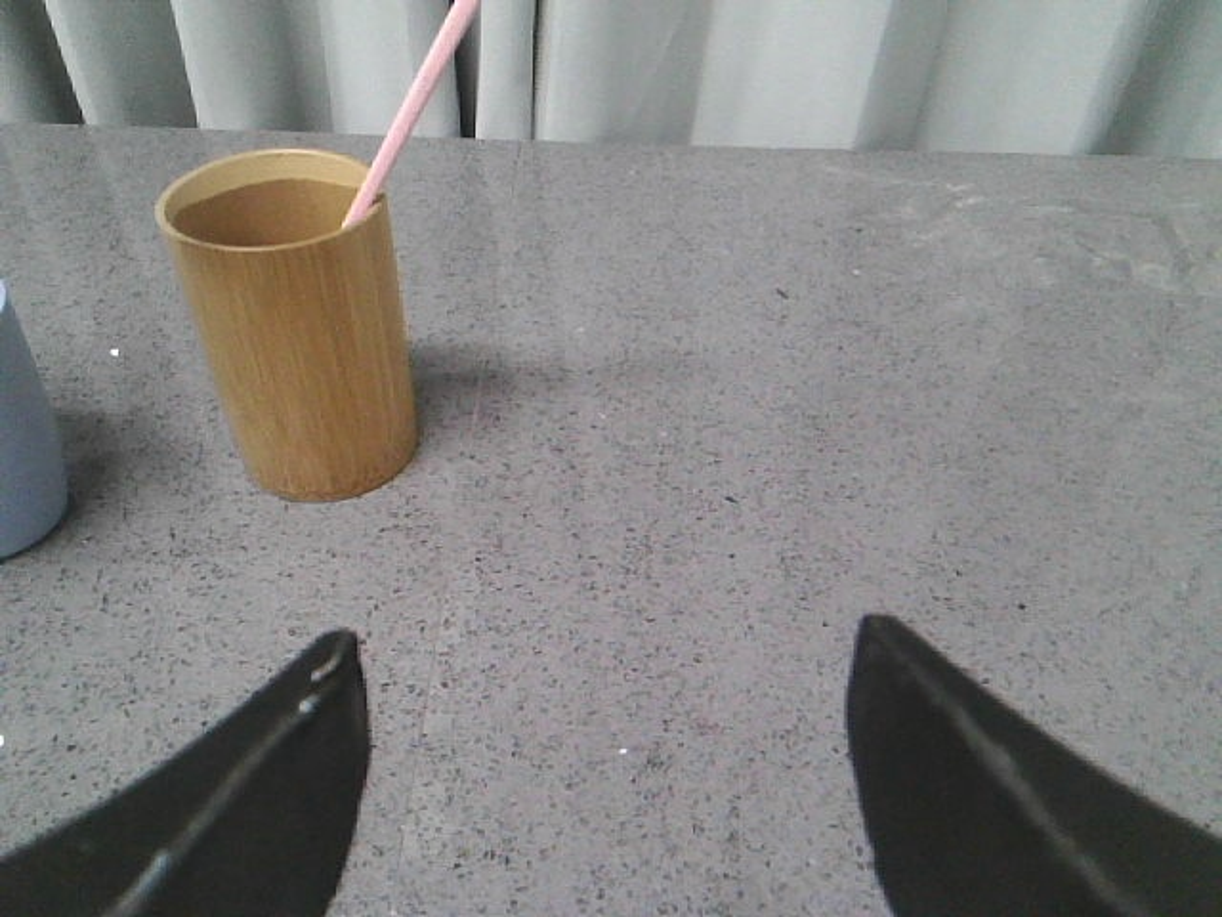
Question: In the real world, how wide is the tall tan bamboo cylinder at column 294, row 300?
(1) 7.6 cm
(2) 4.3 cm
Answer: (1)

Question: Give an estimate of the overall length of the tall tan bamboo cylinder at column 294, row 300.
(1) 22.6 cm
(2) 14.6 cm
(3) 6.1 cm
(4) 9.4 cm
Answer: (2)

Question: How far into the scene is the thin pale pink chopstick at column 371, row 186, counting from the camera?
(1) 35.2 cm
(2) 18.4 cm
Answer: (1)

